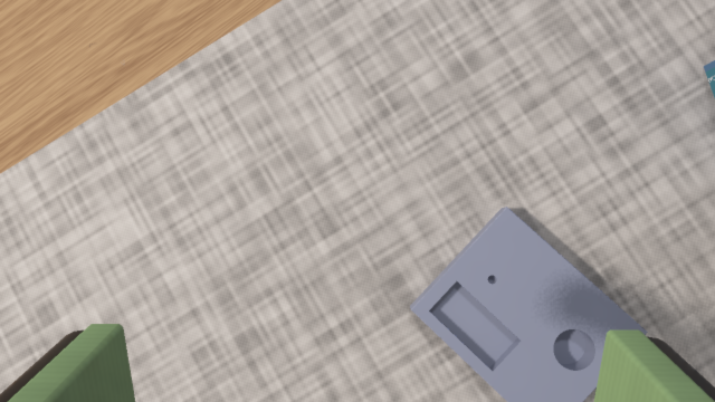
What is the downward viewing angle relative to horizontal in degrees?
83
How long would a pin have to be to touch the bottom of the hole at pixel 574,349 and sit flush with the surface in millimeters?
11
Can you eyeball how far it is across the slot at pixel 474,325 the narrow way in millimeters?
21
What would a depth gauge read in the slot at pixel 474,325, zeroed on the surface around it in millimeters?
7
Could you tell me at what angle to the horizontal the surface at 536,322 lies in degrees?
0
